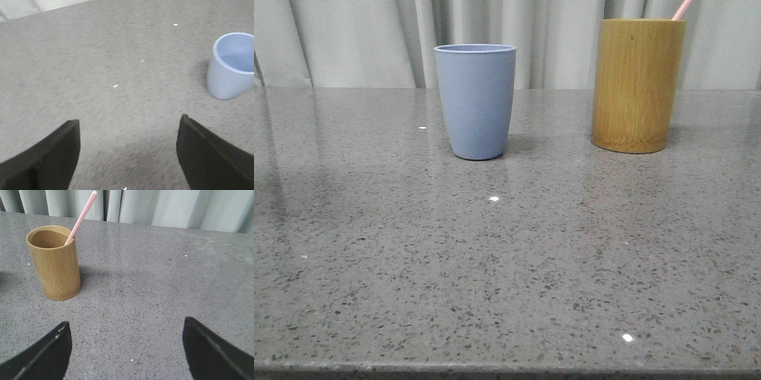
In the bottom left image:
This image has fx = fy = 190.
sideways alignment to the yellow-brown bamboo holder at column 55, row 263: 0.125m left
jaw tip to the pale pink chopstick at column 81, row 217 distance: 0.254m
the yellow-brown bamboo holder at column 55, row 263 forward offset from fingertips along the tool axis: 0.225m
